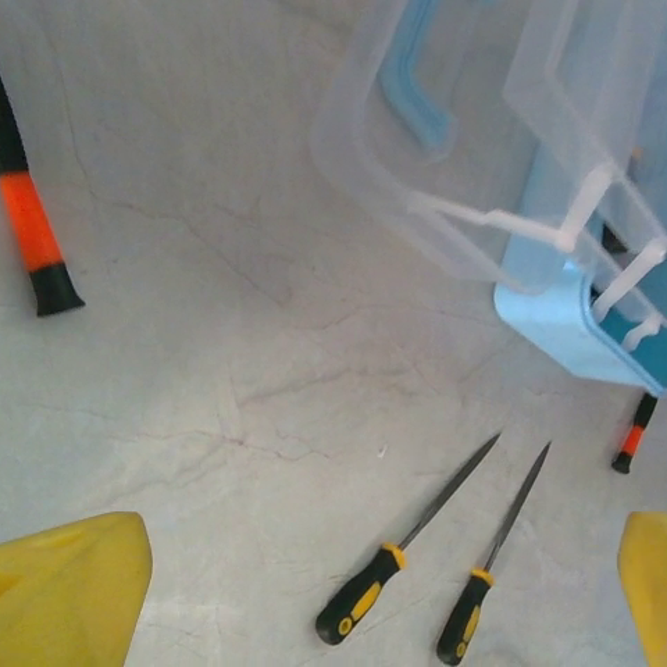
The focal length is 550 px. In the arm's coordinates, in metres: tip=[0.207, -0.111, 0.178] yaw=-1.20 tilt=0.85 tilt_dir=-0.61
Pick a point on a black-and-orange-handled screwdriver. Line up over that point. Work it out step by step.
Black-and-orange-handled screwdriver: at (13, 182)
Spot straight below the gripper: (97, 422)
Error right in the image ≈ -0.028 m
Error up in the image ≈ 0.085 m
Image right, in the arm's axes = (cos(yaw), sin(yaw)) = (cos(-1.20), sin(-1.20)) = (0.362, -0.932)
Image up, in the arm's axes = (-sin(yaw), cos(yaw)) = (0.932, 0.362)
Move = error right × image right + error up × image up = -0.028 × (0.362, -0.932) + 0.085 × (0.932, 0.362) = (0.069, 0.057) m
New position = tip + move = (0.207, -0.111) + (0.069, 0.057) = (0.276, -0.054) m
Length of the move = √(0.069² + 0.057²) = 0.089 m
Already lined up (within 0.02 m)? 0.089 ≥ 0.02, so no
